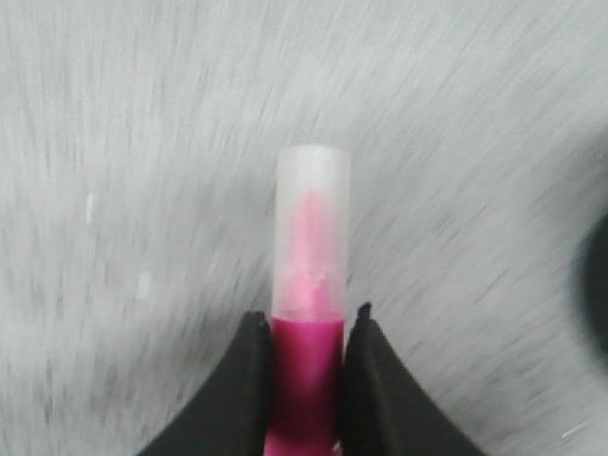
Which is further into the scene, the point at (232, 443) or the pen at (308, 289)? Return JSON.

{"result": "pen at (308, 289)"}

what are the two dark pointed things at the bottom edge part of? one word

Gripper

What's the depth of the point at (133, 139) in this frame? Report lengths in centimetres. Return JSON.

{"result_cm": 24.3}

is the point at (328, 46) more distant from the lens than the point at (540, 394)
Return JSON.

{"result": true}

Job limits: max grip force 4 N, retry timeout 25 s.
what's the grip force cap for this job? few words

4 N

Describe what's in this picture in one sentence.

A pink stick-like object with a translucent end, probably a marker or pen, sits between two dark gripper fingers over a mottled surface, with part of a dark rounded object at the right edge.

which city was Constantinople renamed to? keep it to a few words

Istanbul

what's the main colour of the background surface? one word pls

Grey

